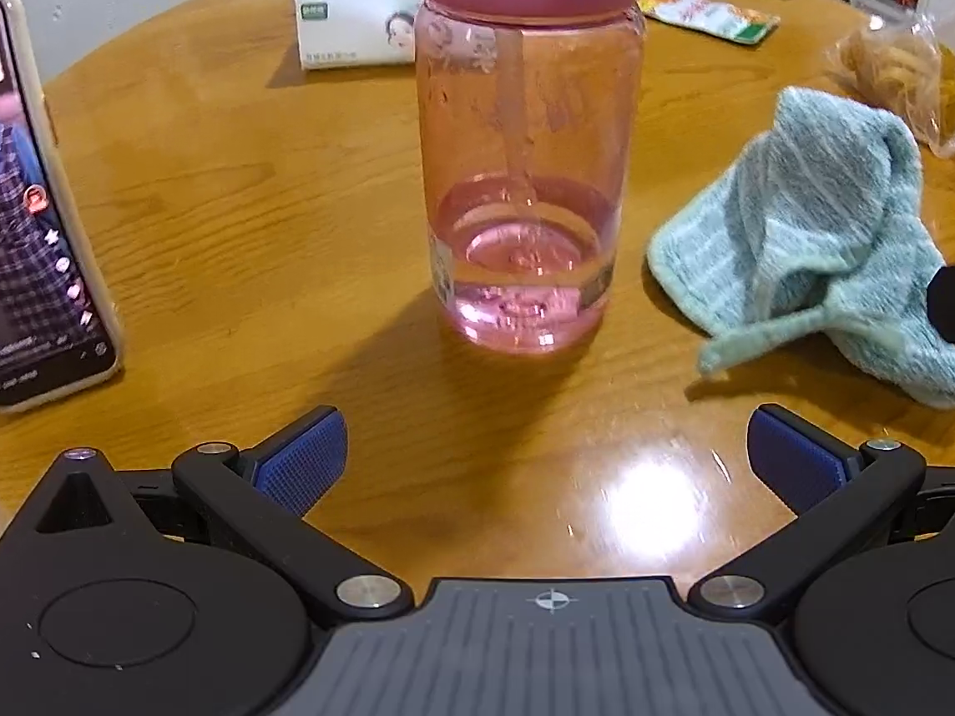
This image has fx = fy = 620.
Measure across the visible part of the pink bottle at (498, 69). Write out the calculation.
Physical span ≈ 7.5 cm
Edges: (416, 53), (636, 98)
Span in the image = √((636 − 416)² + (98 − 53)²) = 225 px
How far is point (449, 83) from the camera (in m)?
0.190
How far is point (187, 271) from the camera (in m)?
0.282
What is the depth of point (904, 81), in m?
0.435
